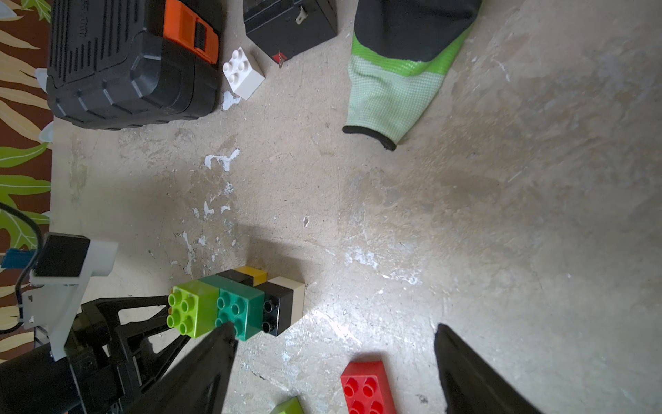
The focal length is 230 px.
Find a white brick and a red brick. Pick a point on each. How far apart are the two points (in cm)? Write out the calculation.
White brick: pixel (243, 71), depth ≈ 23.8 cm
Red brick: pixel (367, 388), depth ≈ 17.8 cm
Difference in the image plane ≈ 28.3 cm
Depth difference = 23.8 - 17.8 = 6.0 cm
Total distance = sqrt(difference in the image plane^2 + depth difference^2) = sqrt(28.3^2 + 6.0^2) = 28.9 cm
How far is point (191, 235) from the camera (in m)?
0.30
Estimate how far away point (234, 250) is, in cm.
26.8
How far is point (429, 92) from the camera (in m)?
0.17
